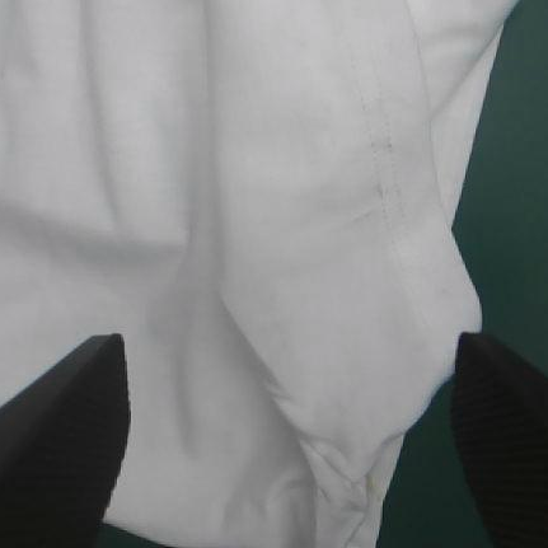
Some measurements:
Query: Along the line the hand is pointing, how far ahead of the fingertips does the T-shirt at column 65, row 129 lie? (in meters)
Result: about 0.14 m
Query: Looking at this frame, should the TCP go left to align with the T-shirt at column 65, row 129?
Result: yes
